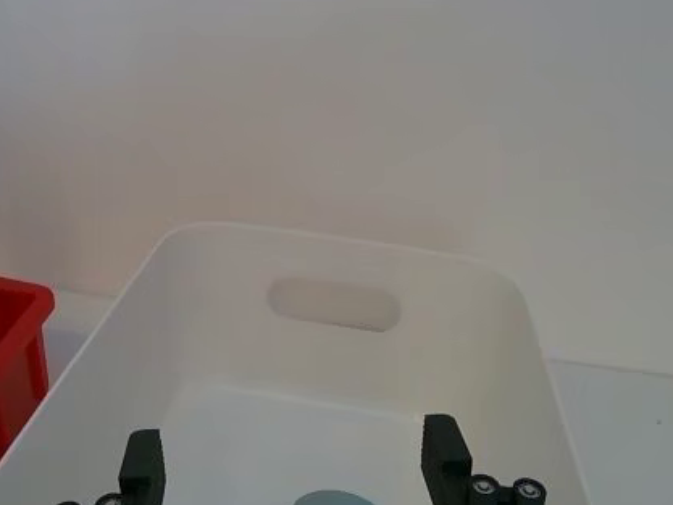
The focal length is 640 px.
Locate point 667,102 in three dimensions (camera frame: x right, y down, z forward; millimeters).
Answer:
(187, -85, 375)

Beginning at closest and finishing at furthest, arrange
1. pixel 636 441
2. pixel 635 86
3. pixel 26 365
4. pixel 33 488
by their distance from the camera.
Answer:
pixel 33 488, pixel 26 365, pixel 635 86, pixel 636 441

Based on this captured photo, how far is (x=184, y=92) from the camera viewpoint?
1.287 feet

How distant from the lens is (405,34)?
366 mm

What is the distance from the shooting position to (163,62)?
0.383 meters

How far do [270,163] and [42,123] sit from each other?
15.7 centimetres

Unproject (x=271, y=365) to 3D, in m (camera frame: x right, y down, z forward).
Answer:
(-0.040, 0.070, 0.391)

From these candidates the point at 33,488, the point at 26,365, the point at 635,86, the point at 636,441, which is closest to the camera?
the point at 33,488

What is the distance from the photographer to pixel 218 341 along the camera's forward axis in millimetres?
383

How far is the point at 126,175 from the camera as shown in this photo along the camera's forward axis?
425 mm

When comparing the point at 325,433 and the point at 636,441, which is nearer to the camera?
the point at 325,433

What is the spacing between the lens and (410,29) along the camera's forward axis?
0.364 metres

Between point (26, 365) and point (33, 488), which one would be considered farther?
point (26, 365)

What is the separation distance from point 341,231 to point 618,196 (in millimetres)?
174

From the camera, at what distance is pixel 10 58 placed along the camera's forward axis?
0.388 m

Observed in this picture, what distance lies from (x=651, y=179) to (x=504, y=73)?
0.373 feet

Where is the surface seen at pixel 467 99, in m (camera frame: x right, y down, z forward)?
(0.076, -0.091, 0.383)

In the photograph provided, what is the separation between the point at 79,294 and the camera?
479 mm

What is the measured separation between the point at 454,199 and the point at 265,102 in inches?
5.33

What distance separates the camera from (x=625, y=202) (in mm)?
409

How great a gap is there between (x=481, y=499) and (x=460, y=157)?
0.289 meters

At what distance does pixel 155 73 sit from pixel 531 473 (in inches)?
11.95
